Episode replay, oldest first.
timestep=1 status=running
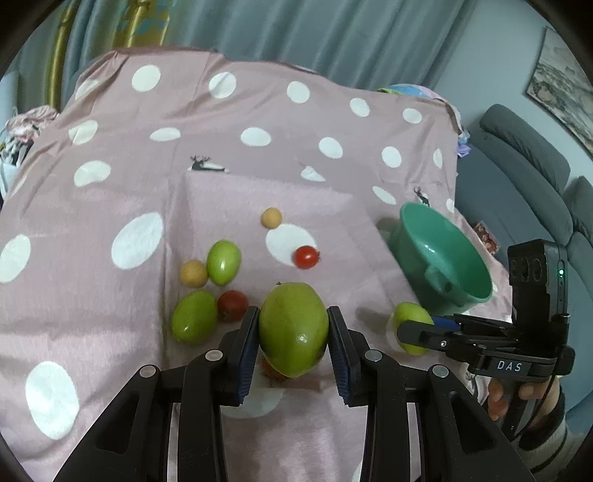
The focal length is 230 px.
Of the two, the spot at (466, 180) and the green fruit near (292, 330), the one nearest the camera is the green fruit near (292, 330).
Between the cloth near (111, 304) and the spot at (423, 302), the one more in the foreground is the cloth near (111, 304).
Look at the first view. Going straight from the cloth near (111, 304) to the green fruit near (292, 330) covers 16.9 cm.
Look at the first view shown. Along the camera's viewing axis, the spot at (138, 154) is 30.3 cm out.
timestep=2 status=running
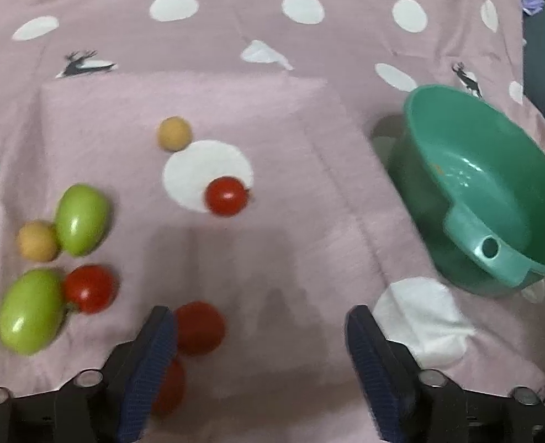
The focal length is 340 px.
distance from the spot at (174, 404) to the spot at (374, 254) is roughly 15.4 cm
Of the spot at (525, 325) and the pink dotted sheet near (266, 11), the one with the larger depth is the pink dotted sheet near (266, 11).
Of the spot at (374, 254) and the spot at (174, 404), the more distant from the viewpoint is the spot at (374, 254).
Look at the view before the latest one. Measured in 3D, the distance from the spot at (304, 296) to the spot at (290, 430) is 10.4 cm.
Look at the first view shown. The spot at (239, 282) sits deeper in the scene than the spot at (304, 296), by 12.3 cm.
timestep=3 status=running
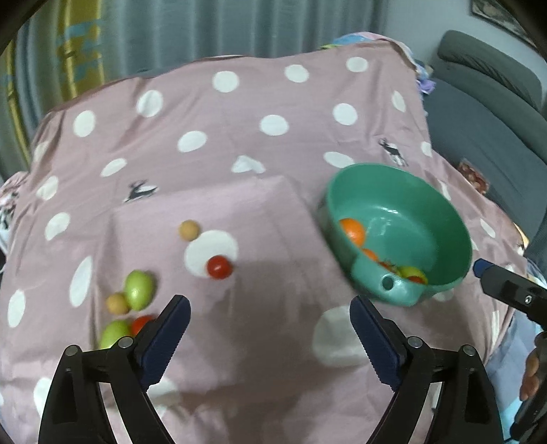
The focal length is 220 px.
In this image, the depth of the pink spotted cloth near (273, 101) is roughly 50.7 cm.
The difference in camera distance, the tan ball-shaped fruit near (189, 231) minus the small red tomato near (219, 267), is 3.7 cm.
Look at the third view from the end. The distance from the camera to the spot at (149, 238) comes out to 19.0 cm.
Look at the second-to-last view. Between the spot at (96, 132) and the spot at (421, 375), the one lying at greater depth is the spot at (96, 132).
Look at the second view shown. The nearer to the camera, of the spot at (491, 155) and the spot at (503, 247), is the spot at (503, 247).
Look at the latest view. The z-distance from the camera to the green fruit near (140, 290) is 19.2 cm.
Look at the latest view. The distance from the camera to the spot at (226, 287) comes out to 23.0 cm.
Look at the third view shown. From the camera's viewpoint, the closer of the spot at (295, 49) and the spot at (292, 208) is the spot at (292, 208).
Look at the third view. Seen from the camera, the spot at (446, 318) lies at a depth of 19.7 cm.
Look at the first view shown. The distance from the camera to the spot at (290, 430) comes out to 12.4 cm.
